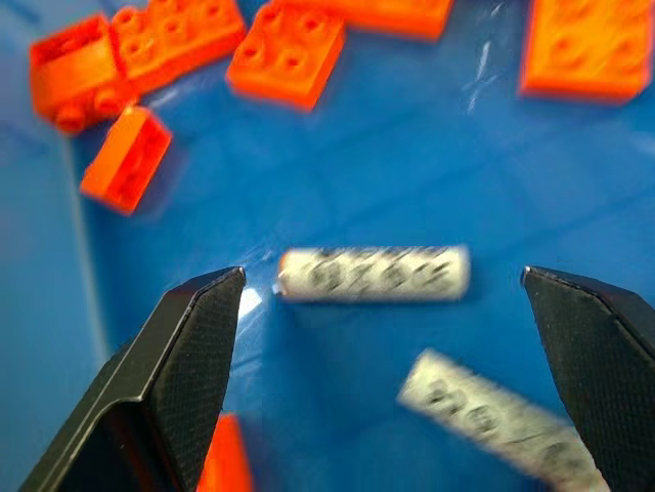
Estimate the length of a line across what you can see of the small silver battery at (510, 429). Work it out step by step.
Actual span ≈ 1.5 cm
Edges: (497, 454), (527, 399)
Span in the image = √((527 - 497)² + (454 - 399)²) = 63 px
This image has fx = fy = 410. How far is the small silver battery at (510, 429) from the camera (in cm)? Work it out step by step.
Depth = focal length × actual span / span in the image = 410 × 1.5 / 63 = 9.8 cm
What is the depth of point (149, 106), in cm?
14.6
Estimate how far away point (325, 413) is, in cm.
10.6
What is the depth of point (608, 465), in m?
0.070
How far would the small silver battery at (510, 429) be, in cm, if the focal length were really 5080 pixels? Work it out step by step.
Depth = focal length × actual span / span in the image = 5080 × 1.5 / 63 = 121.0 cm
